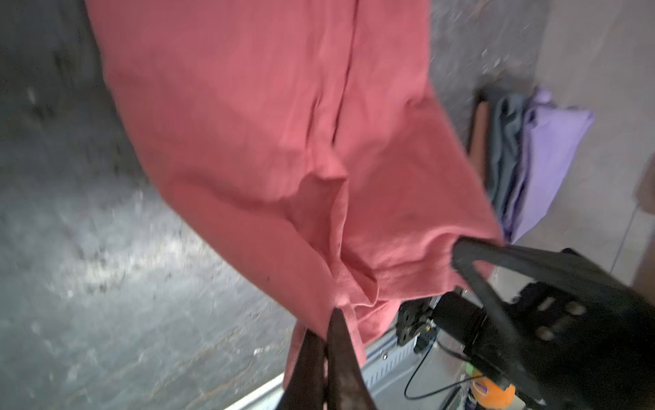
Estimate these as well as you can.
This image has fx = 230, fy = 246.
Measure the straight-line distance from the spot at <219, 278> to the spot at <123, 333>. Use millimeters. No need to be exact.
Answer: ~59 millimetres
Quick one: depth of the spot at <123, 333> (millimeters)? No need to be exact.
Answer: ~144 millimetres
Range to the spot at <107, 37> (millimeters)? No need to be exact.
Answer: ~109 millimetres
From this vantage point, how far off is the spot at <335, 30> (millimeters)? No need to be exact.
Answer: ~172 millimetres
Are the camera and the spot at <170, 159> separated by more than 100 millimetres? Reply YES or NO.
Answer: YES
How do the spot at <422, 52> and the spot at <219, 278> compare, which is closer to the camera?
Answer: the spot at <219, 278>
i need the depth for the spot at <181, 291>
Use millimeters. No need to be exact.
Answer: ~159 millimetres
